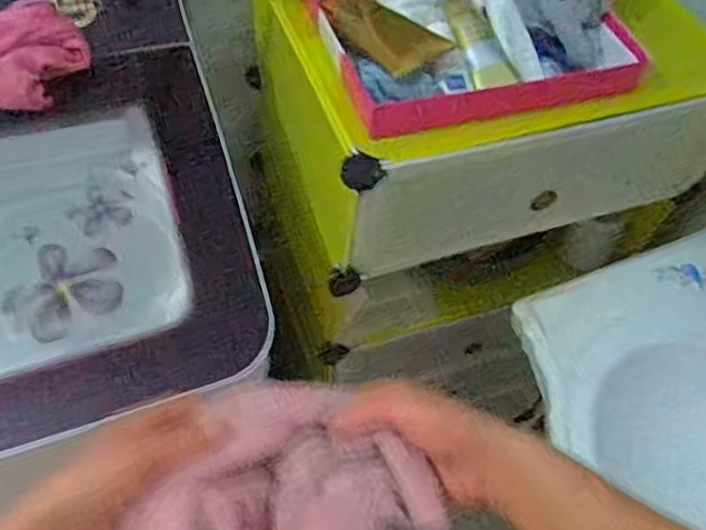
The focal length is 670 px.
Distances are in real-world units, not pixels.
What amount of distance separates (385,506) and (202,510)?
10.7 centimetres

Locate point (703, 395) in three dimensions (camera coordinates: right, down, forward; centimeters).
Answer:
(41.0, 15.2, 80.5)

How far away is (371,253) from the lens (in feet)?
3.18

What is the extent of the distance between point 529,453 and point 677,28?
2.046ft

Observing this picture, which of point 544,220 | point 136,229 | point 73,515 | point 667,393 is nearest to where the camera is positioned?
point 73,515

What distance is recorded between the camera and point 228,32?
0.82 metres

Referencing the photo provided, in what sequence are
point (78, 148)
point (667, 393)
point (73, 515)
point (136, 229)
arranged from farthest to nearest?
point (667, 393)
point (78, 148)
point (136, 229)
point (73, 515)

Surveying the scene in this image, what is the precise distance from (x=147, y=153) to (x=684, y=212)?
2.111 feet

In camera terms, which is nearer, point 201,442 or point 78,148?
point 201,442

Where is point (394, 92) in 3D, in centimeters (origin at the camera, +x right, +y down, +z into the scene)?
(3.9, -16.4, 63.9)

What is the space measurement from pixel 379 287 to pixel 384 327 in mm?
58

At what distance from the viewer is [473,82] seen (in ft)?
2.21

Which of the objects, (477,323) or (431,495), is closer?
(431,495)

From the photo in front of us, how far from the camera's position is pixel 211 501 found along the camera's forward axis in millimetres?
390

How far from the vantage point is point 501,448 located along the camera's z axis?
0.41 meters

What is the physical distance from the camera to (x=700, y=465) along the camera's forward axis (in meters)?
0.81

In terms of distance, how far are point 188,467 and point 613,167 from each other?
2.197 ft

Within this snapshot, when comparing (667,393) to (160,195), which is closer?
(160,195)

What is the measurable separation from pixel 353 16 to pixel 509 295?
467 millimetres

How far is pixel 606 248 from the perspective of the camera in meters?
0.93

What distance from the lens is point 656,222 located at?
0.87 metres

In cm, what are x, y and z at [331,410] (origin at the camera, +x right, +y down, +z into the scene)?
(-1.4, 9.4, 43.7)

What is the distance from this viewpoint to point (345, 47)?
2.176 ft
